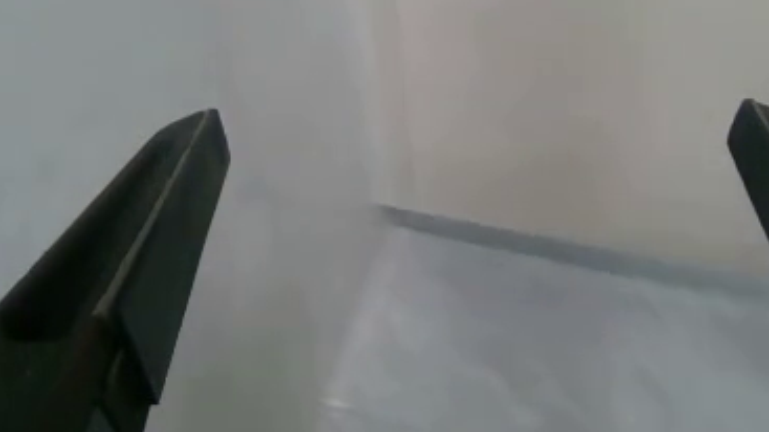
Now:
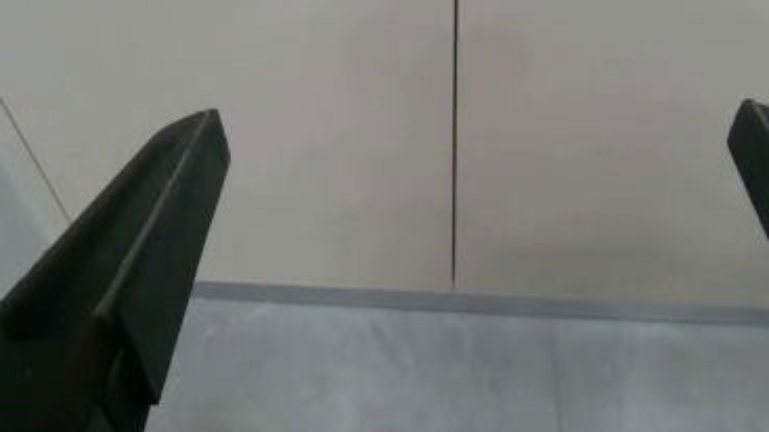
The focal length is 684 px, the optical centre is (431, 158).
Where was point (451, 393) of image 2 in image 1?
[724, 375]
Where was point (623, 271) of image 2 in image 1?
out of view
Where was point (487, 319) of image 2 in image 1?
[758, 311]
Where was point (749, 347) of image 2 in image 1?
out of view
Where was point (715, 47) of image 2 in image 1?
out of view
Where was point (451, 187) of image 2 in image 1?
out of view
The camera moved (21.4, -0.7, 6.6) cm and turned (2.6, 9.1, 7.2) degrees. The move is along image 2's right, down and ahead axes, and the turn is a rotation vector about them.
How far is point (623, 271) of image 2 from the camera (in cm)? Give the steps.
In image 1: out of view, so can't triangulate
Depth ≈ 64.9 cm
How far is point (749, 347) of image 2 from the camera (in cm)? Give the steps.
In image 1: out of view, so can't triangulate
Depth ≈ 74.9 cm
